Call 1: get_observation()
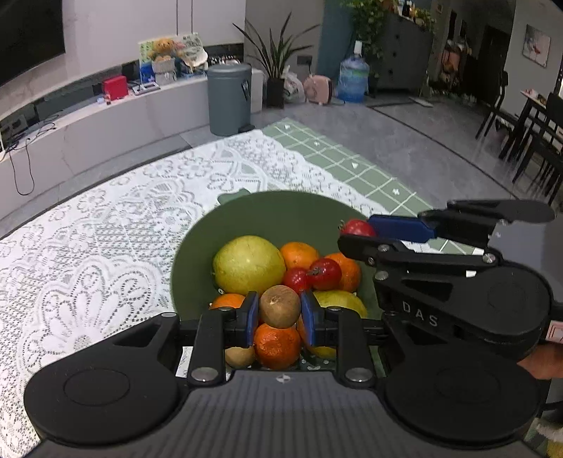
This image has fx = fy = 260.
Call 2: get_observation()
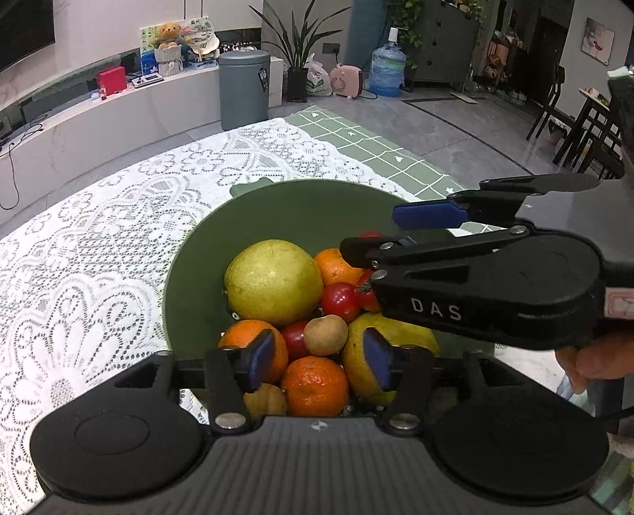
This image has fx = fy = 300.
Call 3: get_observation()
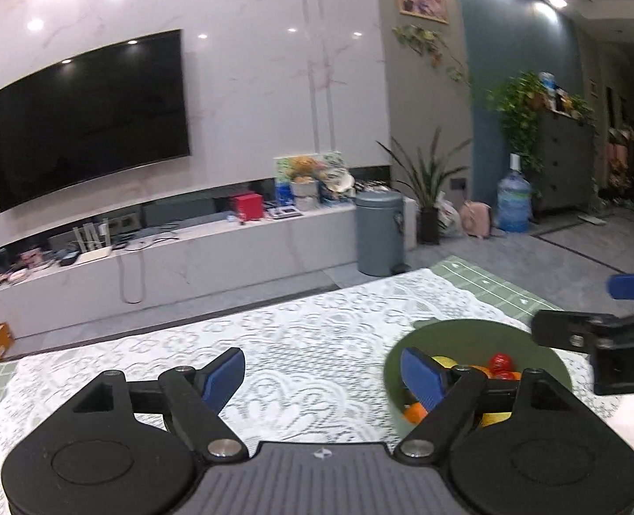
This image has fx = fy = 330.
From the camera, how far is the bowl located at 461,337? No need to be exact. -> About 35 centimetres
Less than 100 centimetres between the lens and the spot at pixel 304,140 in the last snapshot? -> Nope
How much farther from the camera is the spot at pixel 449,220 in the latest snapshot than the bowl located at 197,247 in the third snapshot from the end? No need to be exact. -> 179 centimetres
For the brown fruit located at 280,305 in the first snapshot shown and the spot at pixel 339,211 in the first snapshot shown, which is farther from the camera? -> The spot at pixel 339,211 in the first snapshot shown
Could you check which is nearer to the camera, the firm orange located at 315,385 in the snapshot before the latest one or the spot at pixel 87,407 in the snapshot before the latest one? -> The spot at pixel 87,407 in the snapshot before the latest one
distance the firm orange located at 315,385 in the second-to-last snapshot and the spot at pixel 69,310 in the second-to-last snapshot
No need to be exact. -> About 24 centimetres
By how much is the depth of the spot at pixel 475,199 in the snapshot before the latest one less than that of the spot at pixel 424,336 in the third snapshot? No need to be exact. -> 20 centimetres
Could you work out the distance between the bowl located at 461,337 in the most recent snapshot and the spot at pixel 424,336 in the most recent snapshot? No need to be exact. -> About 5 centimetres
